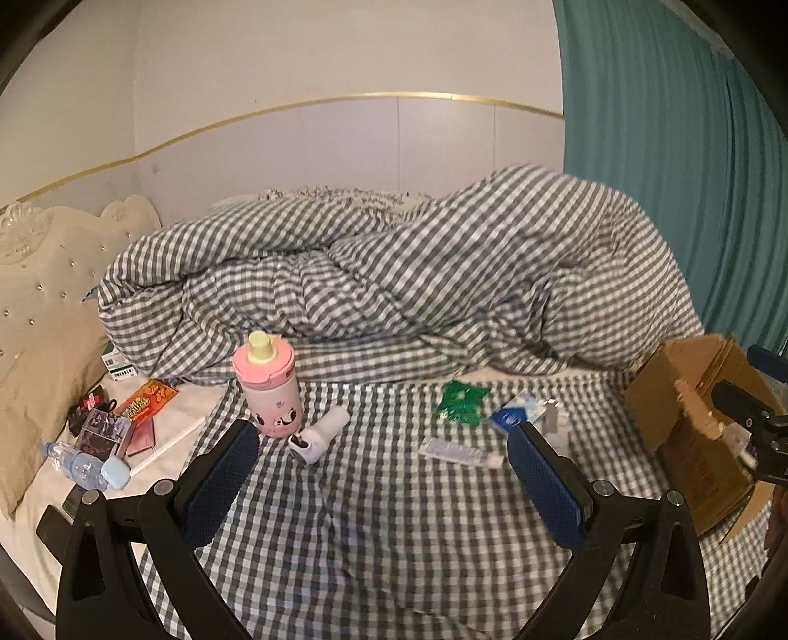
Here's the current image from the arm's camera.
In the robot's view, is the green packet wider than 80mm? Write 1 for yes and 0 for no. 0
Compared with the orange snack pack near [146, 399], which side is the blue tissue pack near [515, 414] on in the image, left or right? Right
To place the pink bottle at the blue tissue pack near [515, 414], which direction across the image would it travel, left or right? Right
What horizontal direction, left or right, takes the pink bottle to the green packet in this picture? Right
